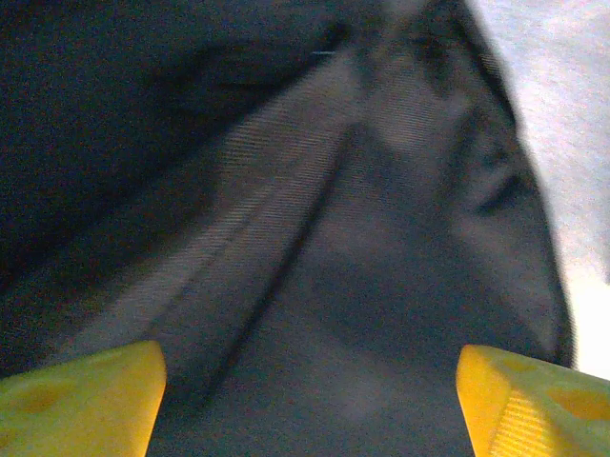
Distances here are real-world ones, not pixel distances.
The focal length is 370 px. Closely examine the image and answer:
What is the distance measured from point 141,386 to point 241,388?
65 millimetres

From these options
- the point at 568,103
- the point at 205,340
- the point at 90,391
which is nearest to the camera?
the point at 90,391

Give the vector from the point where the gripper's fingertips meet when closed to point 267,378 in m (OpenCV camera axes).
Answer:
(-0.016, 0.025, 0.053)

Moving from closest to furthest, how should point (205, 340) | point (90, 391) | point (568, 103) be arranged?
point (90, 391)
point (205, 340)
point (568, 103)

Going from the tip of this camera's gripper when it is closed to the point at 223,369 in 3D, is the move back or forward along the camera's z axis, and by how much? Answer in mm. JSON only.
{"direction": "forward", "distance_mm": 46}

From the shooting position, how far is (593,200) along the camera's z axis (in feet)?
1.350

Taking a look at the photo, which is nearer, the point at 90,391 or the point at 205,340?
the point at 90,391

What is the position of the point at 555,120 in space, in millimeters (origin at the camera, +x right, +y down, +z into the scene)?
(251, -108, 369)

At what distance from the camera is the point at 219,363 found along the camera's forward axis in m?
0.140

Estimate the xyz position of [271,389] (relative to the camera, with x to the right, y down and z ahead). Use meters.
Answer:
(-0.013, 0.064, 0.146)

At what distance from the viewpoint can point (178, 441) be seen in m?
0.127

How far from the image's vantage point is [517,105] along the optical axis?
13.09 inches

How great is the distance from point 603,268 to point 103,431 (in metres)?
0.519

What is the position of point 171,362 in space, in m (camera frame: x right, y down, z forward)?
(-0.048, 0.048, 0.132)

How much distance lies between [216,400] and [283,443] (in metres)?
0.032

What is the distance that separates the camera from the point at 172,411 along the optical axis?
0.423 feet

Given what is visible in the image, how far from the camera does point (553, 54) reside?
37.1 centimetres

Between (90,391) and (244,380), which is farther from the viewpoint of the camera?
(244,380)

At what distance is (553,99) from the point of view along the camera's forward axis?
1.210 ft

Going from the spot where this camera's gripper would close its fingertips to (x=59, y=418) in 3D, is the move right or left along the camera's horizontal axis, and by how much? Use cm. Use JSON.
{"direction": "left", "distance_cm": 4.0}

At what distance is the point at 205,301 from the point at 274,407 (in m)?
0.049

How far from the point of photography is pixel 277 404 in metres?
0.145

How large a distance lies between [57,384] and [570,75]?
0.497m

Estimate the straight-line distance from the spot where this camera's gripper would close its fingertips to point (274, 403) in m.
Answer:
0.063

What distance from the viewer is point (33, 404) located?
2.72 inches
